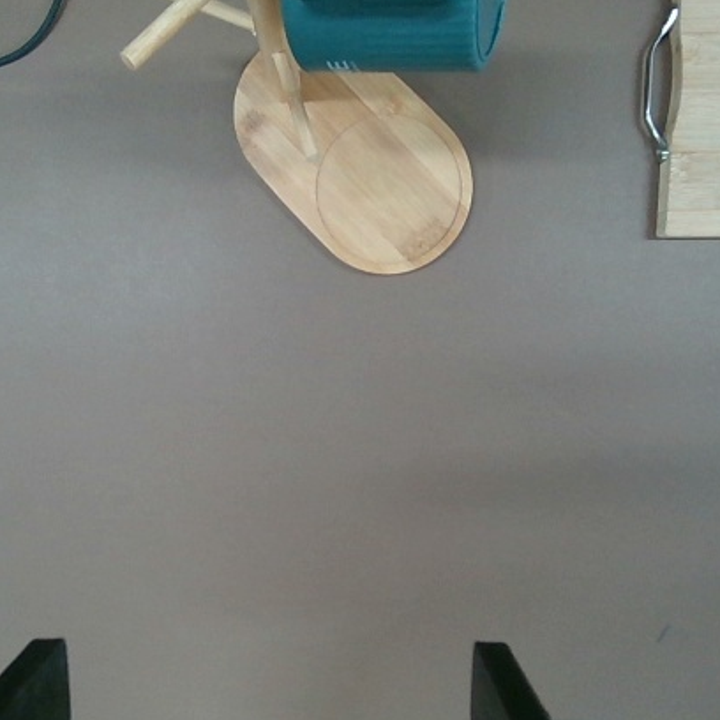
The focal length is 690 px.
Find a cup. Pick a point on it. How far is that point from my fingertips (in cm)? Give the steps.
Where the fingertips would meet: pixel (269, 682), depth ≈ 16.4 cm
Cup: pixel (392, 30), depth ≈ 32.3 cm
Forward = object depth - fingertip depth = 32.3 - 16.4 = 15.9 cm
Right of the fingertips ≈ 4.8 cm
Down from the fingertips ≈ -24.9 cm
Distance = √(forward² + right² + down²) = √(15.9² + 4.8² + (-24.9)²) = 29.9 cm
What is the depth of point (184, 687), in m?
0.646
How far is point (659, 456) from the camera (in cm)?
60.6
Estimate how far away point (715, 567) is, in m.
0.623
